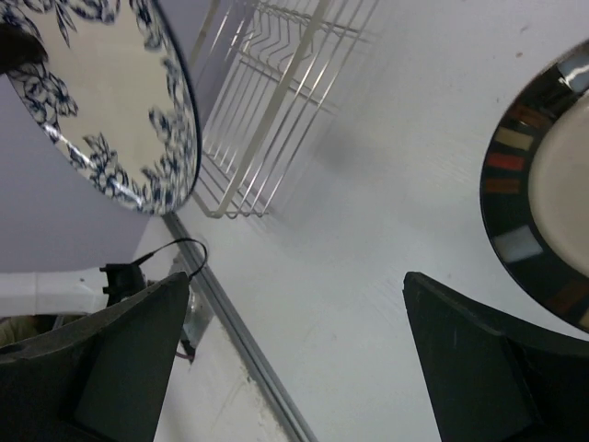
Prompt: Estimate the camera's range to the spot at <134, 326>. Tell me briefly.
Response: Estimated at 10.1 cm.

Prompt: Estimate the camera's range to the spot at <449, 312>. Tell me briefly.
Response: Estimated at 10.4 cm.

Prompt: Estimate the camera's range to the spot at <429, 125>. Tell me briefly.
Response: Estimated at 41.5 cm.

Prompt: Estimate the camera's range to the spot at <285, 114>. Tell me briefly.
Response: Estimated at 59.5 cm.

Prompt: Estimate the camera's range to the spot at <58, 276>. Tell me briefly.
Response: Estimated at 56.6 cm.

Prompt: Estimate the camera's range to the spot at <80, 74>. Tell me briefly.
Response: Estimated at 29.2 cm.

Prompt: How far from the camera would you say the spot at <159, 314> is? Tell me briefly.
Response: About 11.9 cm.

